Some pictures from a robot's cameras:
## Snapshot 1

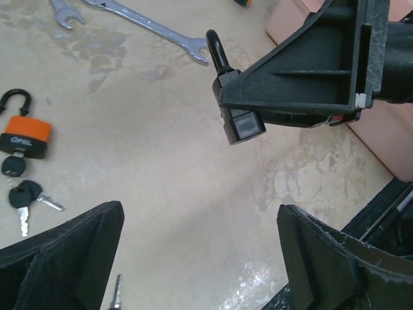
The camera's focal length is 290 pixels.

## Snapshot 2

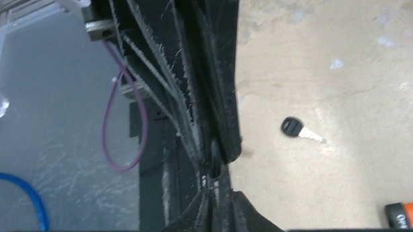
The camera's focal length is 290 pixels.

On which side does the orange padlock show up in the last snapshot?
right
